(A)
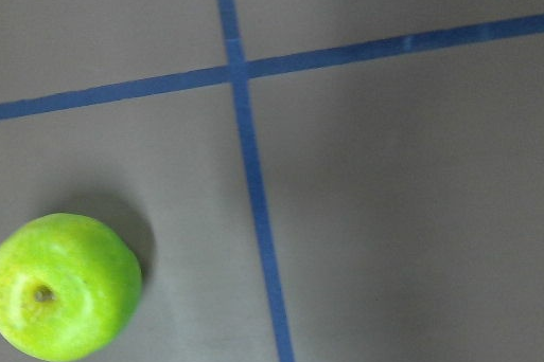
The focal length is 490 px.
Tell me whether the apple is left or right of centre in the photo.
Left
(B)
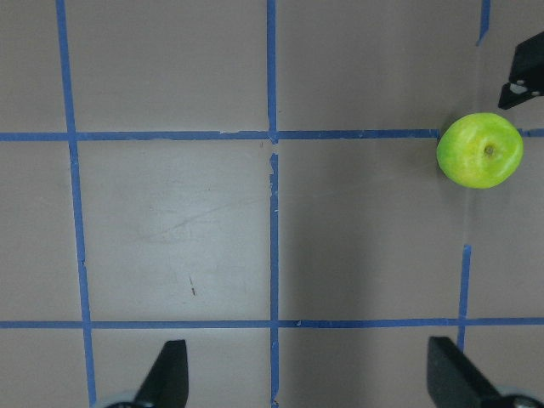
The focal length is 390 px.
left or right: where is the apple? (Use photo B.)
Right
